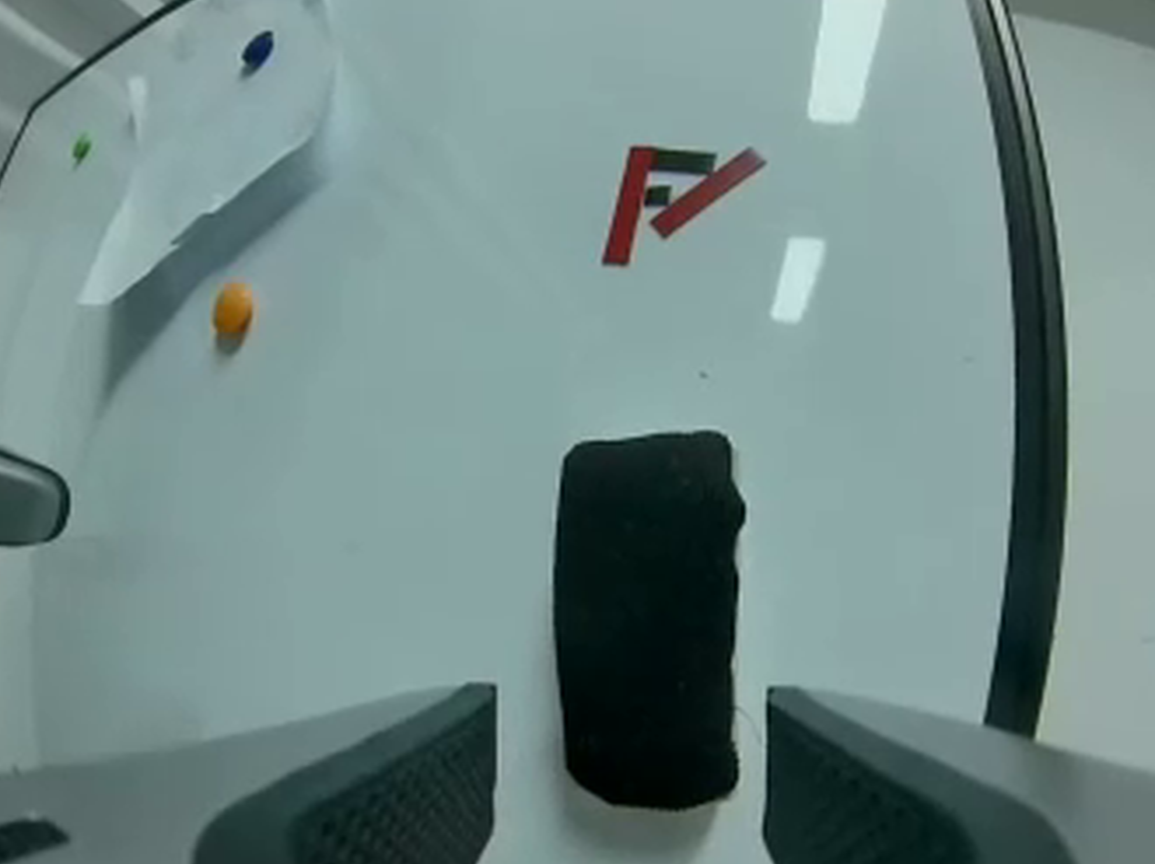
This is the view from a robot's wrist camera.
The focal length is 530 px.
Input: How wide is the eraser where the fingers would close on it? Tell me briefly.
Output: Looks like 2.2 in.
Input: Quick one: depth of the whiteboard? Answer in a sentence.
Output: The whiteboard sits about 8.7 in away.
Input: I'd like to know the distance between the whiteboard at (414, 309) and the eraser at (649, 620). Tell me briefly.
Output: 6.4 in or so.
